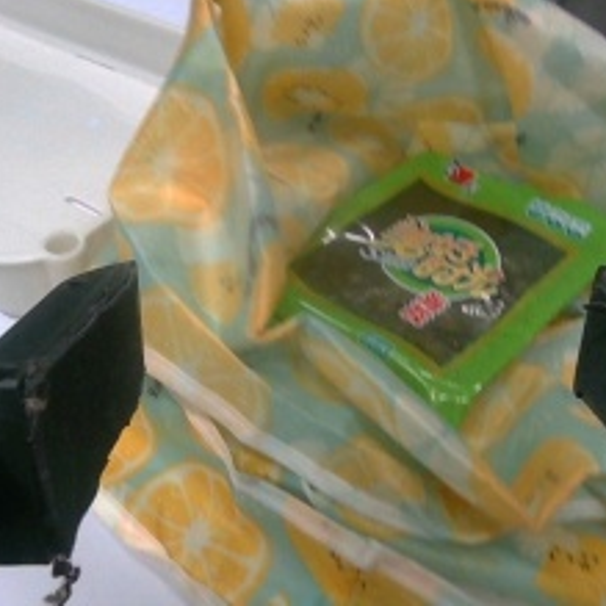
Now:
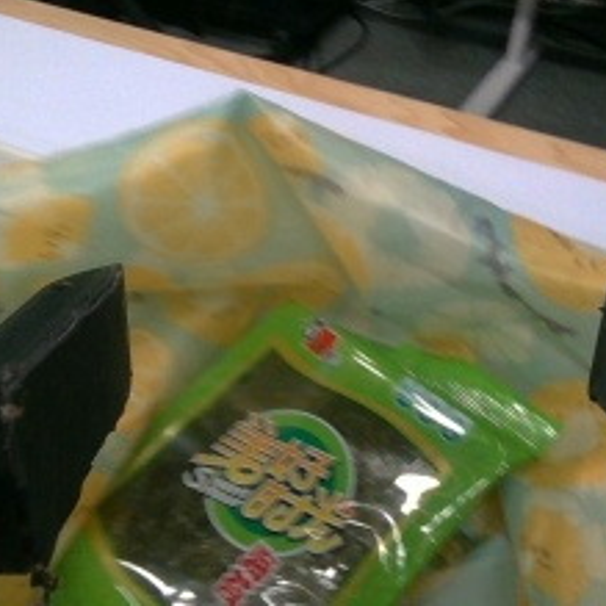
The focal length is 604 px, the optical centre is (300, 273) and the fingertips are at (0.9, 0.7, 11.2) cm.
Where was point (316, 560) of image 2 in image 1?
[477, 301]
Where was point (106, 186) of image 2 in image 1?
out of view
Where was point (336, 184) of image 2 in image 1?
[524, 14]
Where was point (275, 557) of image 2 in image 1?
[445, 298]
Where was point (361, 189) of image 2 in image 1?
[542, 21]
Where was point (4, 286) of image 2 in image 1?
[254, 66]
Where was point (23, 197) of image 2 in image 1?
out of view
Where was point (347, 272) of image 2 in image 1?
[509, 98]
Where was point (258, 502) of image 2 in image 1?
[425, 267]
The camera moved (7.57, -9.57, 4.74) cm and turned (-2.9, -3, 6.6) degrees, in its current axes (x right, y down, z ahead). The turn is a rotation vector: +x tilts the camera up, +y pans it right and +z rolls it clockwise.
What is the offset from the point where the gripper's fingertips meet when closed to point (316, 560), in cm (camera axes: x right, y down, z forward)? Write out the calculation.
Same point in image 1: (477, 301)
Lens distortion: small
With the camera's turn undone = (477, 301) rotated by (2.9, 3, -6.6) degrees = (512, 248)
Shift in y = 248 - 560 = -312 px
Pixels from centre = 248 - 273 = -25 px
Depth = (focal length × move down - pixels from centre × move ahead) / shift = (604 × (-9.57) - (-25) × 4.74) / (-312) = (-5780.28 - (-118.5)) / (-312) = -5661.78 / (-312) = 18.1 cm
Right of the camera = (x - centre x) × depth / focal length = (316 - 300) × 18.1 / 604 = 0.5 cm
Down from the camera = (y - centre y) × depth / focal length = (560 - 273) × 18.1 / 604 = 8.6 cm
Offset = (right, down, depth) - fingertips = (0.5, 8.6, 18.1) - (0.9, 0.7, 11.2) = (-0.4, 7.9, 6.9) cm
Would closing now pinch that exact spot? no
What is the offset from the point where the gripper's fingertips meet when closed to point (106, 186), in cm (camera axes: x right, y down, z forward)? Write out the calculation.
Same point in image 1: out of view, so can't triangulate
Depth by eye ≈ 17.6 cm
Right of the camera = (x - centre x) × depth / focal length = (106 - 300) × 17.6 / 604 = -5.7 cm
Down from the camera = (y - centre y) × depth / focal length = (186 - 273) × 17.6 / 604 = -2.5 cm
Offset = (right, down, depth) - fingertips = (-5.7, -2.5, 17.6) - (0.9, 0.7, 11.2) = (-6.6, -3.2, 6.4) cm
Would closing now pinch that exact spot? no
